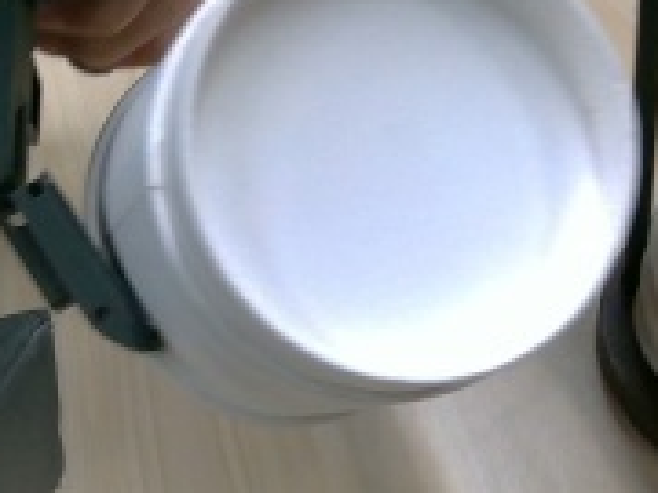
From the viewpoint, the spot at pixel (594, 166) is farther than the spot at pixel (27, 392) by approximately 0.02 m.
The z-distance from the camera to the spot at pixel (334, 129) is 0.10 m.
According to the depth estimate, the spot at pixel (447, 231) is 0.10 m from the camera.
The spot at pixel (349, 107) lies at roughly 0.10 m from the camera.
